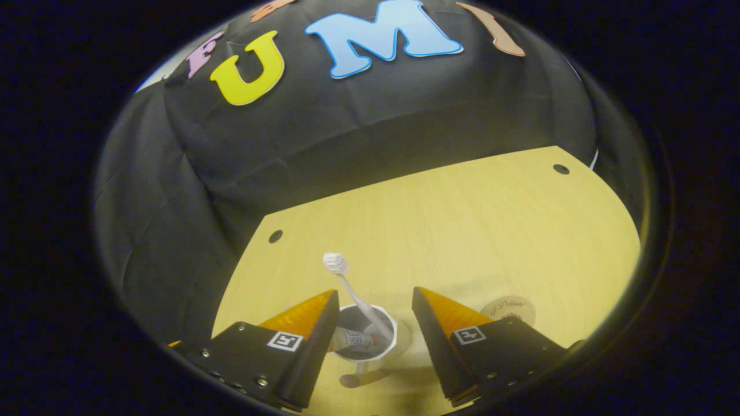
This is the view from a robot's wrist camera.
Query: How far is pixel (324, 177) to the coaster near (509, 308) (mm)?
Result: 637 millimetres
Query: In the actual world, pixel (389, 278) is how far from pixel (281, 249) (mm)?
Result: 328 millimetres
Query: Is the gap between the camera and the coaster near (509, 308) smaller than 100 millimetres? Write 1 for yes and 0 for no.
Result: 0
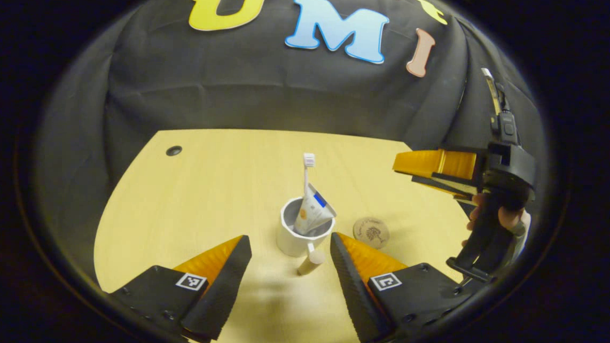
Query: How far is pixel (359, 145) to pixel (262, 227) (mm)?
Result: 561 millimetres
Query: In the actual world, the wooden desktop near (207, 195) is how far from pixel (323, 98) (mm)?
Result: 572 millimetres
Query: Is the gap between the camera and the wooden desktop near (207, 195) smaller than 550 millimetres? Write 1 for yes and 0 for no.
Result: 1
